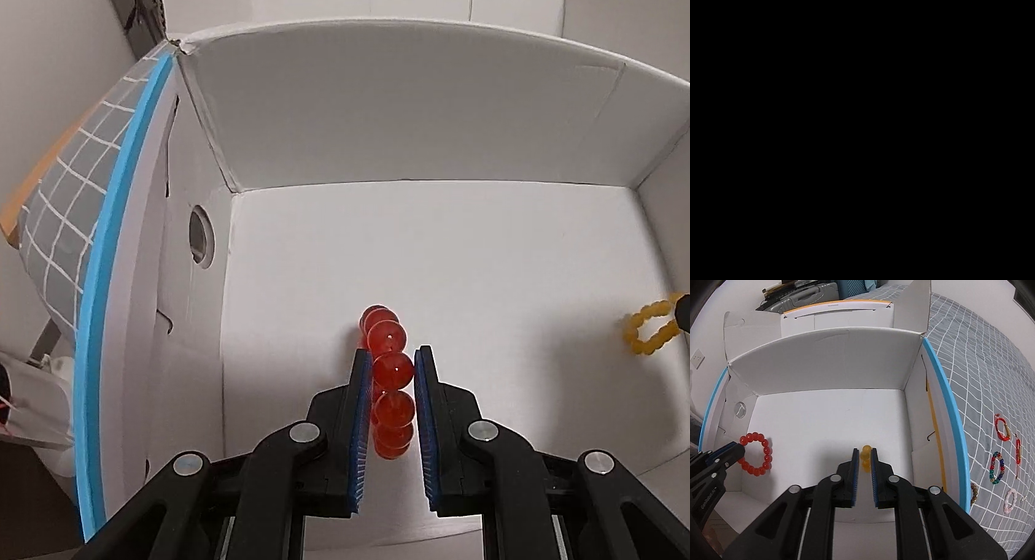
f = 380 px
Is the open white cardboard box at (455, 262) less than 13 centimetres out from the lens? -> no
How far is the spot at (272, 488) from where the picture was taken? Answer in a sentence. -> The z-distance from the camera to the spot at (272, 488) is 6.4 centimetres.
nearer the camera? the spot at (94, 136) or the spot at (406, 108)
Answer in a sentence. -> From the camera's viewpoint, the closer of the spot at (94, 136) and the spot at (406, 108) is the spot at (406, 108).
